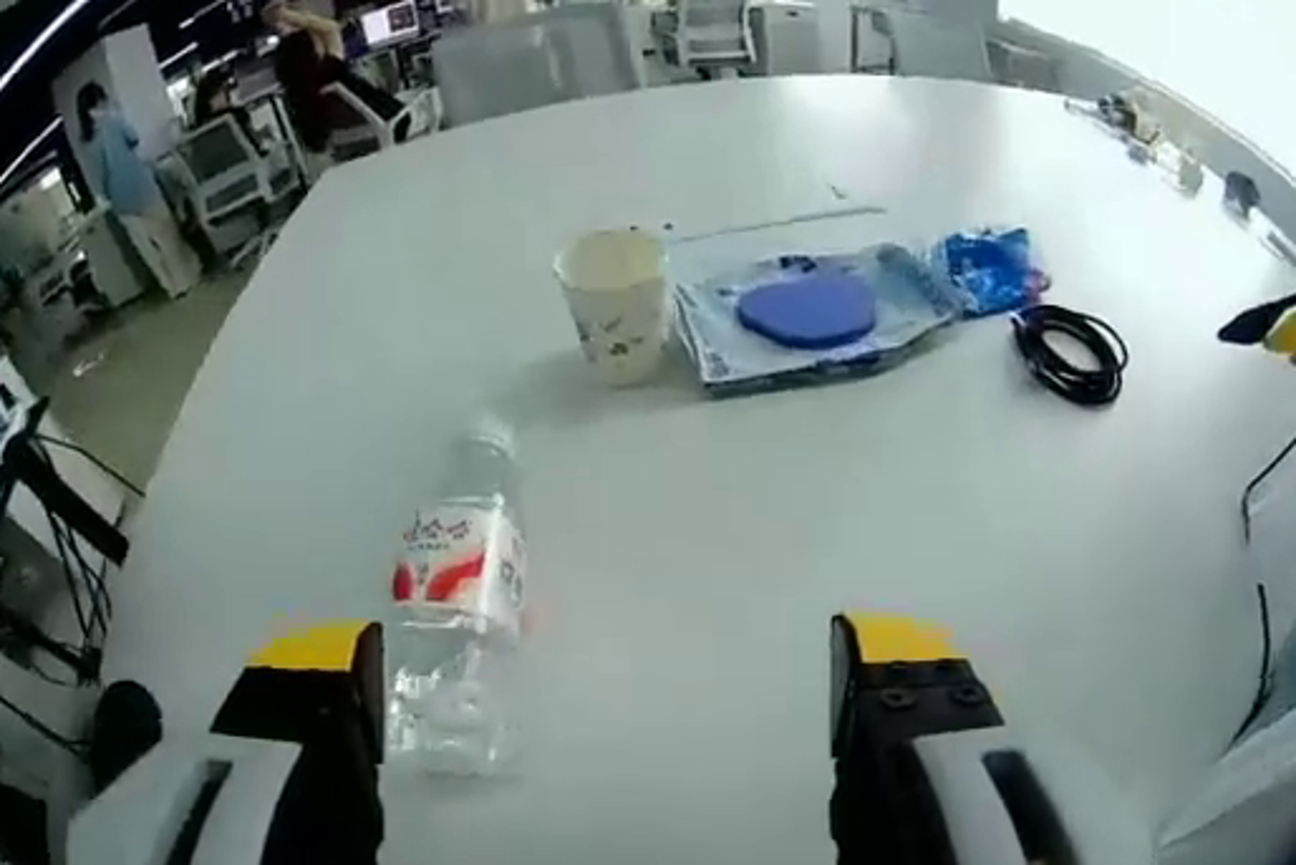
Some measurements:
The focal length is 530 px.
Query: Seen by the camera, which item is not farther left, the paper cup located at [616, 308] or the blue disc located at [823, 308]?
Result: The blue disc.
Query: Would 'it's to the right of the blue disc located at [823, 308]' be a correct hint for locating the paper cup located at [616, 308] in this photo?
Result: No.
